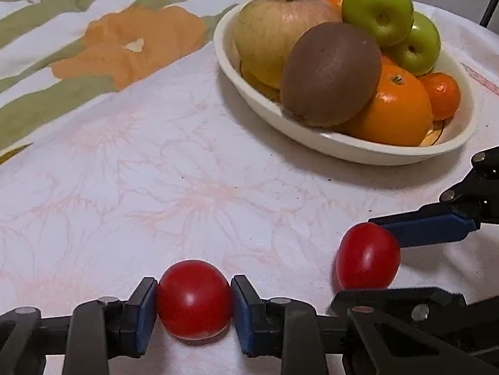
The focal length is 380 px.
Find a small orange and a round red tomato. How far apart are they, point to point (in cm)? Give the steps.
Small orange: at (441, 87), depth: about 20.4 cm
Round red tomato: at (194, 295), depth: about 13.7 cm
Offset across the image: about 19.8 cm
Depth offset = 20.4 - 13.7 = 6.7 cm
Straight-line distance = sqrt(offset across the image^2 + depth offset^2) = sqrt(19.8^2 + 6.7^2) = 20.9 cm
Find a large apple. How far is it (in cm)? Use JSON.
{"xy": [377, 3], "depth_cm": 19.2}
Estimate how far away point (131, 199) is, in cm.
20.2
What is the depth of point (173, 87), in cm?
25.8
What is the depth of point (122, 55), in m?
0.580
